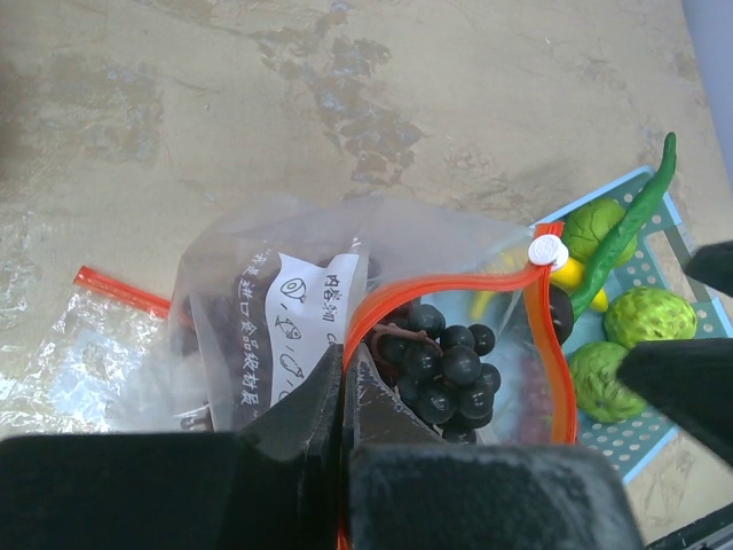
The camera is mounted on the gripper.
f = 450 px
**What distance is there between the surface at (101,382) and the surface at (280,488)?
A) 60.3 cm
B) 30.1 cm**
B

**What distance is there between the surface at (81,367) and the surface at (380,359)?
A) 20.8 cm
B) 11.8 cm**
A

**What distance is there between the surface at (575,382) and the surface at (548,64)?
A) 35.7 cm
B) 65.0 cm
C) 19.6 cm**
A

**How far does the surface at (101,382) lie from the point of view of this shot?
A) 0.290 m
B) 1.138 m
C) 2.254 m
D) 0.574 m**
A

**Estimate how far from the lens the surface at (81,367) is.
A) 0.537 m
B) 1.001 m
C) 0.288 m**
C

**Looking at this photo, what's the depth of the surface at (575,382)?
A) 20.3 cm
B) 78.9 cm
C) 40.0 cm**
C

